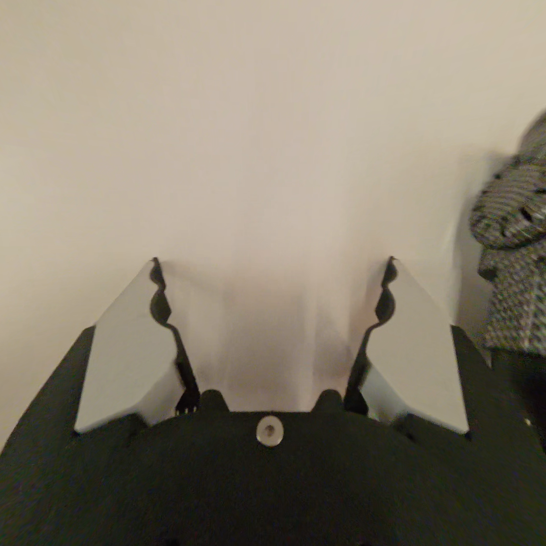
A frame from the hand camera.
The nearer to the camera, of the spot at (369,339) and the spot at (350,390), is the spot at (369,339).
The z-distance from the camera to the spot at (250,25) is 18 centimetres.
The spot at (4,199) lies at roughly 15 centimetres from the camera.
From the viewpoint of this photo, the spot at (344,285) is 14 centimetres away.
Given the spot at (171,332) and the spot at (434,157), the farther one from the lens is the spot at (434,157).
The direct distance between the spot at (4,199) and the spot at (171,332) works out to 18 centimetres.
